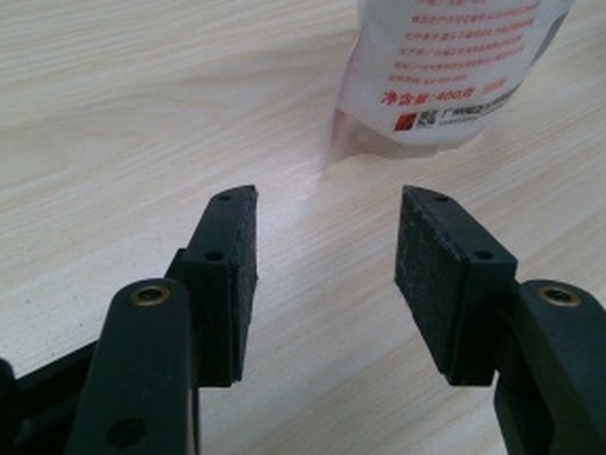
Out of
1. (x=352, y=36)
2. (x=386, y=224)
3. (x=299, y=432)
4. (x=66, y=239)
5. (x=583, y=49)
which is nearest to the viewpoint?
(x=299, y=432)

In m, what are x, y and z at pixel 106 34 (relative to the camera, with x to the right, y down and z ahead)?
(-0.098, -0.096, 0.226)

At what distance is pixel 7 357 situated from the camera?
0.442 ft

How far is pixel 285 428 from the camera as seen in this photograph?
0.437 feet

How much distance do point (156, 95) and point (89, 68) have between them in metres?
0.036

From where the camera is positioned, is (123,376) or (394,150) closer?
(123,376)

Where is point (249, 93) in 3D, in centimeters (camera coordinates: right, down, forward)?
(-2.5, -6.3, 21.4)

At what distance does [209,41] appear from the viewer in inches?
9.18

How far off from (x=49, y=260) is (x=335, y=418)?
10.8 cm

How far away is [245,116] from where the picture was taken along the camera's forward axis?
20.5cm

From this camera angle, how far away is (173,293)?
0.076 m

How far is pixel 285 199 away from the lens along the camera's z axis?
181mm

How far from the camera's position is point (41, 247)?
0.157 metres

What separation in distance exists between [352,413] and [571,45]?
0.259 meters

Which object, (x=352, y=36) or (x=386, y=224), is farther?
(x=352, y=36)

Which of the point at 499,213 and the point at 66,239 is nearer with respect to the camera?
the point at 66,239

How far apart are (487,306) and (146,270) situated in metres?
0.115

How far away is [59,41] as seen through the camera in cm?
21.9

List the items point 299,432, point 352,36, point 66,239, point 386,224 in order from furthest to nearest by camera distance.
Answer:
point 352,36 > point 386,224 > point 66,239 > point 299,432

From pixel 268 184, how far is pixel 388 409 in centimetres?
9.5

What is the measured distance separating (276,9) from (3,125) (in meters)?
0.154

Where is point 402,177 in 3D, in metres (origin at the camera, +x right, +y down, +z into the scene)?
(0.043, -0.021, 0.196)

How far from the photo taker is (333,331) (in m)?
0.152
